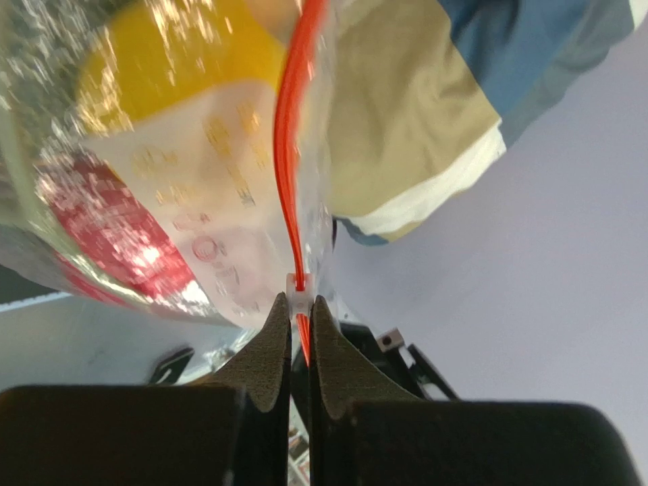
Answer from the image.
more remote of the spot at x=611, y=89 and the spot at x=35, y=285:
the spot at x=611, y=89
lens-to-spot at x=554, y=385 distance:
0.683 m
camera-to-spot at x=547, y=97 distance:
0.470 m
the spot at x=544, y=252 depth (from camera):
0.660 m
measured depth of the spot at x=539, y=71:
0.385 m
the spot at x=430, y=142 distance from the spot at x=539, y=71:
0.108 m
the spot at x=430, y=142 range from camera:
0.401 m
